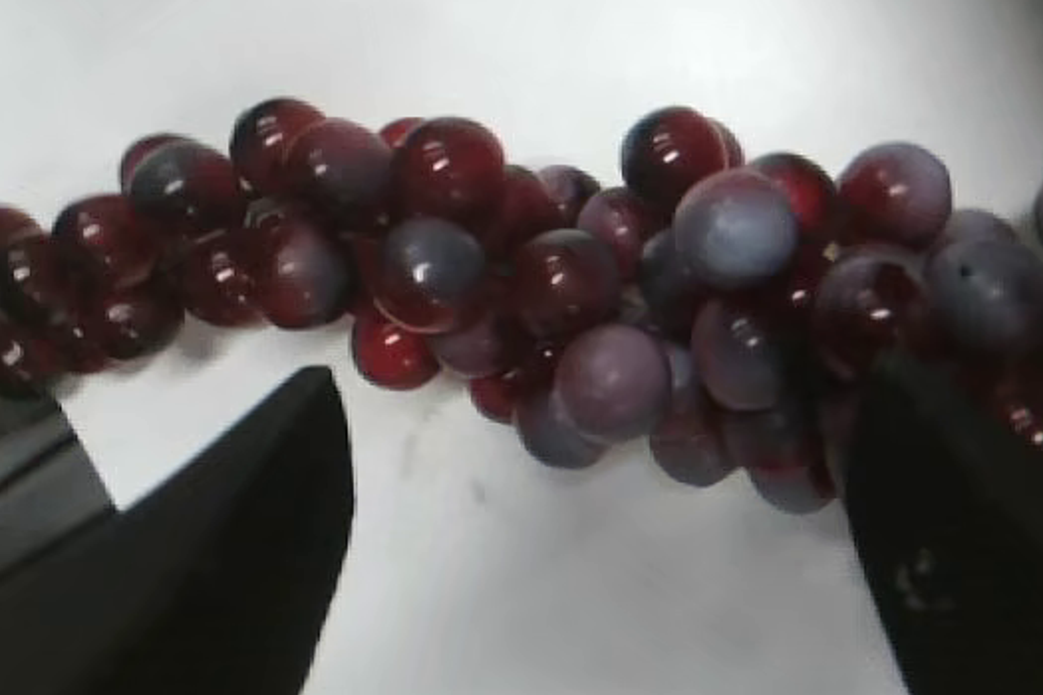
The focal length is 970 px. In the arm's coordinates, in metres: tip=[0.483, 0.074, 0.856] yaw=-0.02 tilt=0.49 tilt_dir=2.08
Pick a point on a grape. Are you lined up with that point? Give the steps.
Grape: pixel (734, 225)
Going straight down, the gripper lands at: (634, 419)
Offset right in the image ≈ 0.014 m
Offset up in the image ≈ 0.027 m
Image right, in the arm's axes = (cos(yaw), sin(yaw)) = (cos(-0.02), sin(-0.02)) = (1.000, -0.020)
Image up, in the arm's axes = (-sin(yaw), cos(yaw)) = (0.020, 1.000)
Move = offset right * image right + offset up * image up = 0.014 * (1.000, -0.020) + 0.027 * (0.020, 1.000) = (0.015, 0.027) m
Goal = tip + move = (0.483, 0.074) + (0.015, 0.027) = (0.498, 0.101) m
Distance to move = sqrt(0.015^2 + 0.027^2) = 0.031 m
Lined up (within 0.02 m)? 0.031 >= 0.02, so no
